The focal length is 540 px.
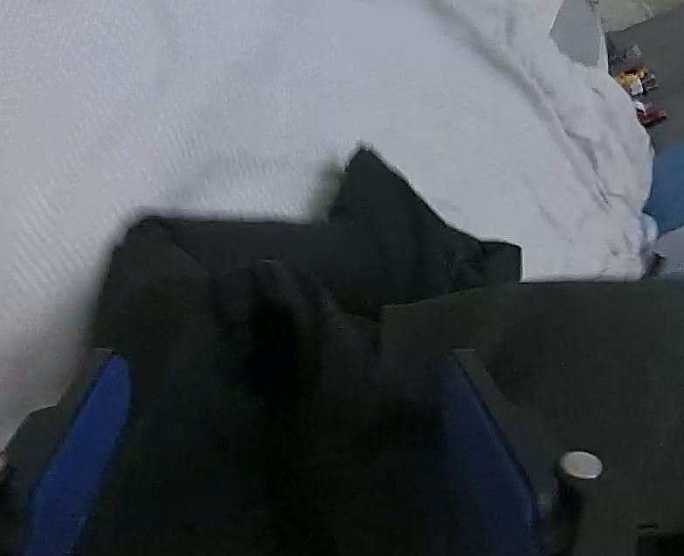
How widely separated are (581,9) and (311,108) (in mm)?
817

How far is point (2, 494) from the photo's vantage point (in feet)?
0.22

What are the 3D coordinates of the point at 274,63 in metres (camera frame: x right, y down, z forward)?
(-0.056, -0.185, 0.435)

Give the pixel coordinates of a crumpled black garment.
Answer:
(381, 326)

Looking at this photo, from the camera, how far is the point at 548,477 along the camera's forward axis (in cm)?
8.1

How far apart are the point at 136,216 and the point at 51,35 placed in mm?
151

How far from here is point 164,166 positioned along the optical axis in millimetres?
336

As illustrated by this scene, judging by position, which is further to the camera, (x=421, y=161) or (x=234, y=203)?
(x=421, y=161)

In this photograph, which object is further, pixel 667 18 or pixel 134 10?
pixel 667 18

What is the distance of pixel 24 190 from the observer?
28.1 cm

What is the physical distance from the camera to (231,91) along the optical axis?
392 millimetres

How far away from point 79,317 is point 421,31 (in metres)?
0.54

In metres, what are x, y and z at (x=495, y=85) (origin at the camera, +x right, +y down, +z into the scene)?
(0.225, -0.267, 0.708)

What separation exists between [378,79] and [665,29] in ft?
3.92

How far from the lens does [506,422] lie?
95 millimetres

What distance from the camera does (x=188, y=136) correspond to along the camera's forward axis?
1.159 ft

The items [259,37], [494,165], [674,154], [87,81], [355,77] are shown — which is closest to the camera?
[87,81]

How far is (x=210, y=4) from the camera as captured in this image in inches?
15.76
